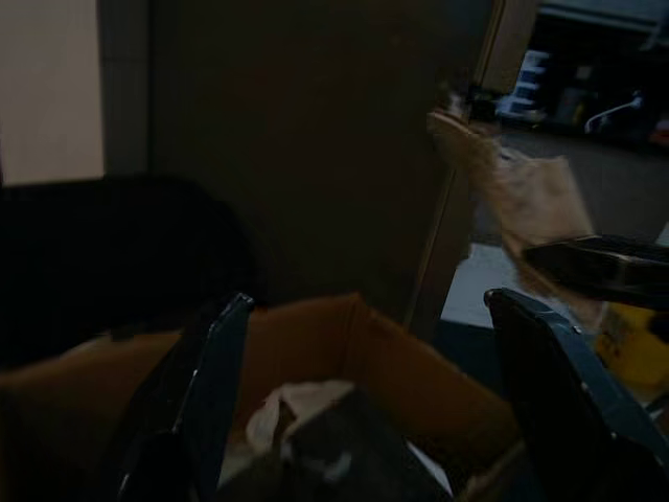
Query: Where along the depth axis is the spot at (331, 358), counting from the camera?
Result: 67.3 centimetres
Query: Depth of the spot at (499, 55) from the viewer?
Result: 60.0 centimetres
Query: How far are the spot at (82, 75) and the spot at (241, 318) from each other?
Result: 58.0 centimetres
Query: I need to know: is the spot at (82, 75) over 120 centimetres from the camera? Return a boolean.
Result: false
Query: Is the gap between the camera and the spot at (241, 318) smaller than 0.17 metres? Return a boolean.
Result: true
